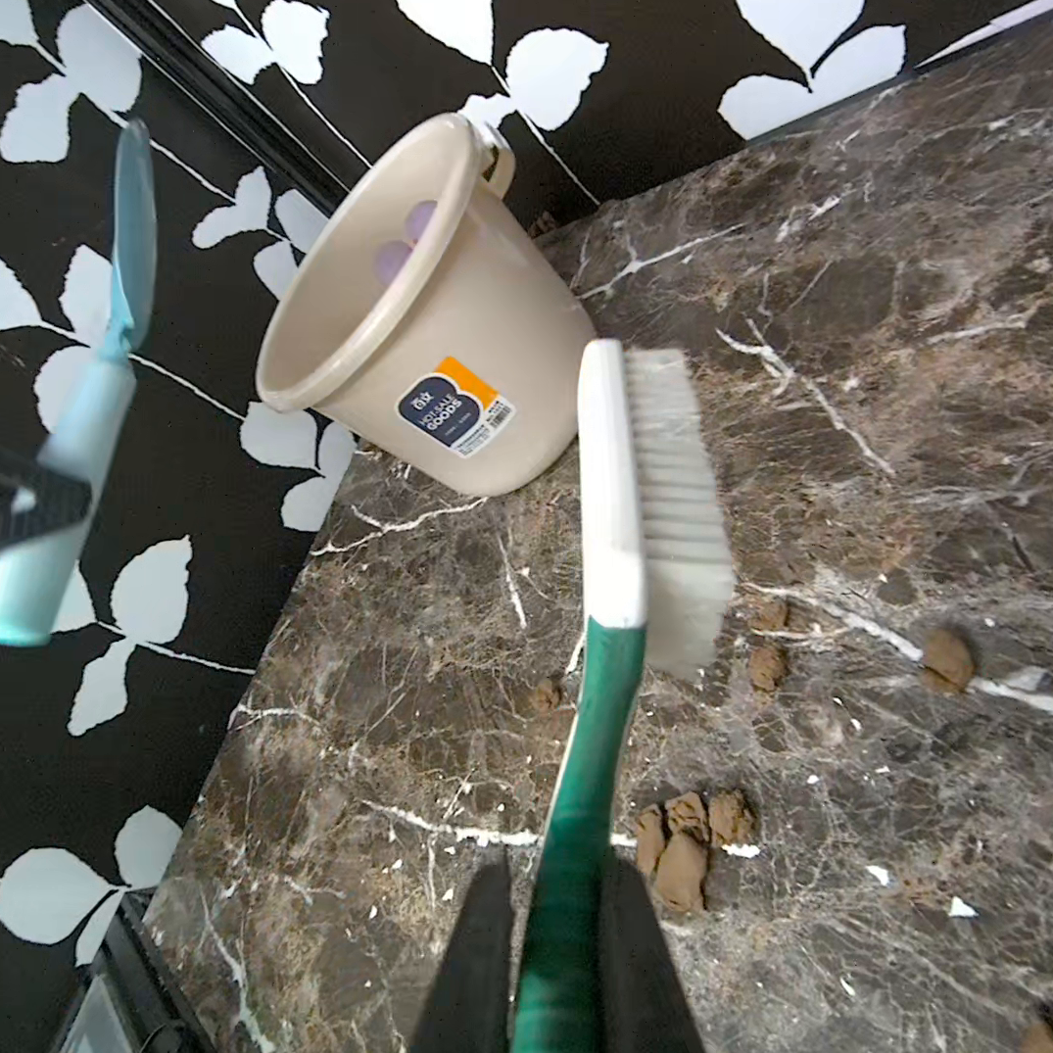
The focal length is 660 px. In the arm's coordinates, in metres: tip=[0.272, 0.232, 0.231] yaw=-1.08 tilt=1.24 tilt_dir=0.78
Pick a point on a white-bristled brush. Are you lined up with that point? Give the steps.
White-bristled brush: pixel (647, 479)
Spot straight below the gripper: (554, 888)
Gap right in the image: about 0.016 m
Gap up in the image: about 0.071 m
Image right, in the arm's axes = (cos(yaw), sin(yaw)) = (cos(-1.08), sin(-1.08)) = (0.471, -0.882)
Image up, in the arm's axes = (-sin(yaw), cos(yaw)) = (0.882, 0.471)
Move = gap right * image right + gap up * image up = 0.016 * (0.471, -0.882) + 0.071 * (0.882, 0.471) = (0.070, 0.019) m
New position = tip + move = (0.272, 0.232) + (0.070, 0.019) = (0.342, 0.251) m
Length of the move = sqrt(0.070^2 + 0.019^2) = 0.073 m
Lined up (within 0.02 m)? 0.073 >= 0.02, so no
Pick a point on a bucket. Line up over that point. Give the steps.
Bucket: pixel (433, 348)
Spot straight below the gripper: (554, 888)
Gap right in the image: about -0.149 m
Gap up in the image: about 0.294 m
Image right, in the arm's axes = (cos(yaw), sin(yaw)) = (cos(-1.08), sin(-1.08)) = (0.471, -0.882)
Image up, in the arm's axes = (-sin(yaw), cos(yaw)) = (0.882, 0.471)
Move = gap right * image right + gap up * image up = -0.149 * (0.471, -0.882) + 0.294 * (0.882, 0.471) = (0.189, 0.270) m
New position = tip + move = (0.272, 0.232) + (0.189, 0.270) = (0.461, 0.502) m
Length of the move = sqrt(0.189^2 + 0.270^2) = 0.330 m
Lined up to begin with (within 0.02 m)? 0.330 >= 0.02, so no
